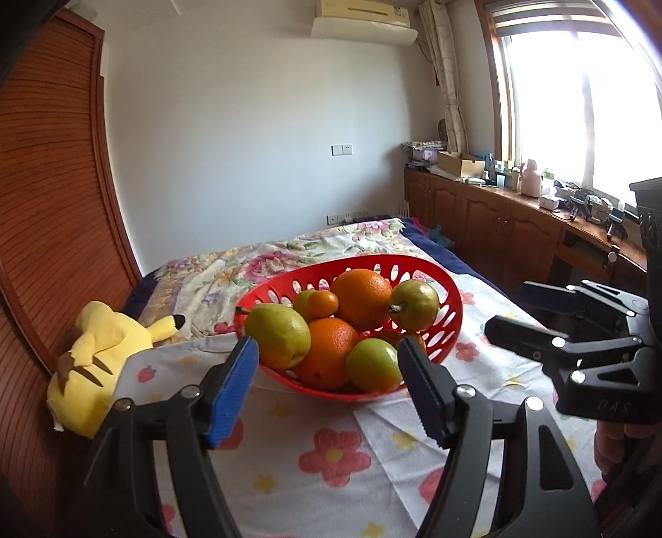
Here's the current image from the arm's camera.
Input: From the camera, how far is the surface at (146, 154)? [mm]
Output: around 1452 millimeters
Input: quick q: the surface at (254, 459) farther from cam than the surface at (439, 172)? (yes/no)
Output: no
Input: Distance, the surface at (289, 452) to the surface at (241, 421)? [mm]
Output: around 69 millimeters
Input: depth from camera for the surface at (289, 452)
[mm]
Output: around 209 millimeters
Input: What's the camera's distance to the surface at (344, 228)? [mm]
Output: around 1395 millimeters
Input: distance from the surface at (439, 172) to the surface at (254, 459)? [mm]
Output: around 1991 millimeters
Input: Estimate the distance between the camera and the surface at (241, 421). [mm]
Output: around 242 millimeters
